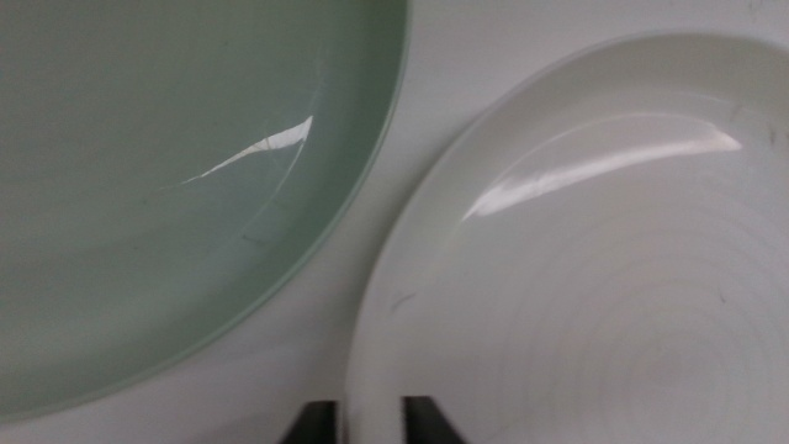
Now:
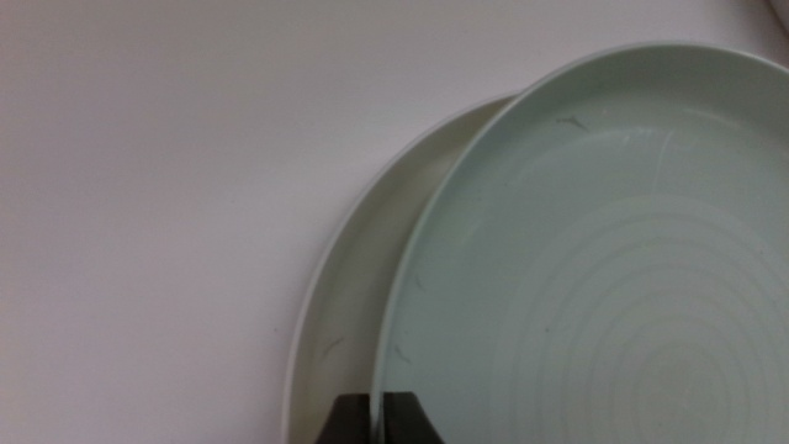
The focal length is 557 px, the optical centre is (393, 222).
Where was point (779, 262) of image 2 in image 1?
out of view
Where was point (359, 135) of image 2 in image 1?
[501, 58]
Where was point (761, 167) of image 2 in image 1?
out of view
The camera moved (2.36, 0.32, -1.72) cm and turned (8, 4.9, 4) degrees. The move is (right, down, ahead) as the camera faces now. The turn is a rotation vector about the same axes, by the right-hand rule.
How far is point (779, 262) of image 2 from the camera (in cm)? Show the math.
Same point in image 1: out of view, so can't triangulate
Estimated depth ≈ 16.8 cm
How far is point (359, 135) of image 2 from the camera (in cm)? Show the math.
Same point in image 1: (501, 58)
Lens distortion: small
Without the rotation = (501, 58) rotated by (-8, -4.9, -4) degrees = (441, 136)
Shift in x = 441 − 359 = 82 px
Pixels from centre = 441 − 393 = 48 px
Depth = (focal length × move right − pixels from centre × move ahead) ÷ shift = (557 × 2.36 − 48 × (-1.72)) ÷ 82 = (1314.52 − (-82.56)) ÷ 82 = 1397.08 ÷ 82 = 17.0 cm
